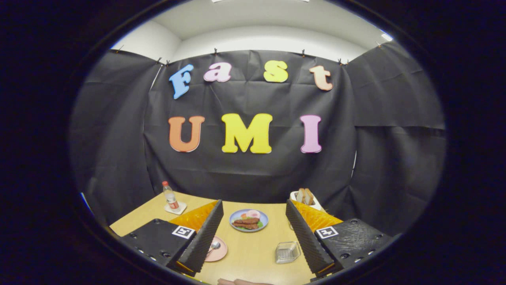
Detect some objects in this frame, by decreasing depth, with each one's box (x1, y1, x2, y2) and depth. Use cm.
1. yellow letter: [222, 113, 272, 154], 86.1 cm
2. orange letter: [168, 116, 204, 152], 83.7 cm
3. yellow letter: [264, 60, 288, 82], 81.9 cm
4. blue letter: [169, 64, 194, 99], 80.5 cm
5. orange letter: [309, 66, 333, 91], 79.9 cm
6. white coaster: [164, 201, 187, 215], 60.3 cm
7. blue plate: [229, 209, 268, 232], 59.3 cm
8. plastic bottle: [162, 181, 179, 209], 51.3 cm

